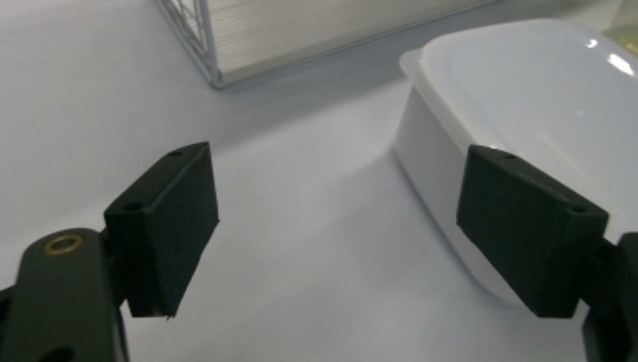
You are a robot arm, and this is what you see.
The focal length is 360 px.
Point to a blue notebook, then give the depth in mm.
I can't see the blue notebook here.

How distant is the surface at (55, 68) from the white container at (533, 85)? Roughly is fine.
Around 280 mm.

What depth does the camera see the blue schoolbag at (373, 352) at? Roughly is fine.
I'd need a view that shows the blue schoolbag, and this one doesn't.

What's the z-distance of the surface at (212, 331) from the camera? Roughly is fine.
I'd say 152 mm.

What's the range from the camera to the surface at (397, 90)? Roughly is fine.
Maybe 248 mm.

